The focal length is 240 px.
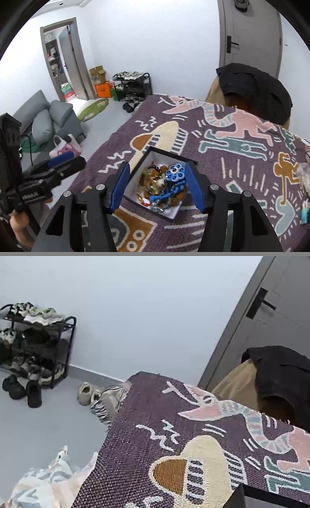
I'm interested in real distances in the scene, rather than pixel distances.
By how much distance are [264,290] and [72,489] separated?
1.60m

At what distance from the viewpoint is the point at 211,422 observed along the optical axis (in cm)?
43.5

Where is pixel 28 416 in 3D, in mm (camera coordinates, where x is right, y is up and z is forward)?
(-807, -157, 1395)

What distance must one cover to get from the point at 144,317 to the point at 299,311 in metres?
1.07

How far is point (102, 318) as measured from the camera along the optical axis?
171.8cm

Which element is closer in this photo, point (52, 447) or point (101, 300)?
point (52, 447)

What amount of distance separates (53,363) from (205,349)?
1.06 meters

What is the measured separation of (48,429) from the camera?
4.409ft

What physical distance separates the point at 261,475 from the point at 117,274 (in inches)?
63.32

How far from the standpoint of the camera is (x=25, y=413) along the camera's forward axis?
1.40m

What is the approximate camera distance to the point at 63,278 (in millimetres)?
1631

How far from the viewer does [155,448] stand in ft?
1.05

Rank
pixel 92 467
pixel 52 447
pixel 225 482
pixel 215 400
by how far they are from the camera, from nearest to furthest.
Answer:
pixel 92 467, pixel 225 482, pixel 215 400, pixel 52 447

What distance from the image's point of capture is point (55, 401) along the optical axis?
62.67 inches

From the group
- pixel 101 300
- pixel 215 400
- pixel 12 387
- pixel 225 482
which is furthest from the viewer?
pixel 101 300

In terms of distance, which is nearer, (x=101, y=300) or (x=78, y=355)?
(x=101, y=300)

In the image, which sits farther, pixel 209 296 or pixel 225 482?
pixel 209 296

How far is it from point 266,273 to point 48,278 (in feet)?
5.00

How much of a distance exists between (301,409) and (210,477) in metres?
0.51

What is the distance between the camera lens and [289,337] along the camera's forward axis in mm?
1552

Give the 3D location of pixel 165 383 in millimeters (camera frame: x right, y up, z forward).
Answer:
(21, -2, 485)

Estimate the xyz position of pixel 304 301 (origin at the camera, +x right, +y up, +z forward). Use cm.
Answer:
(98.1, 63.6, 142.9)

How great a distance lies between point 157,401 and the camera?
435 mm
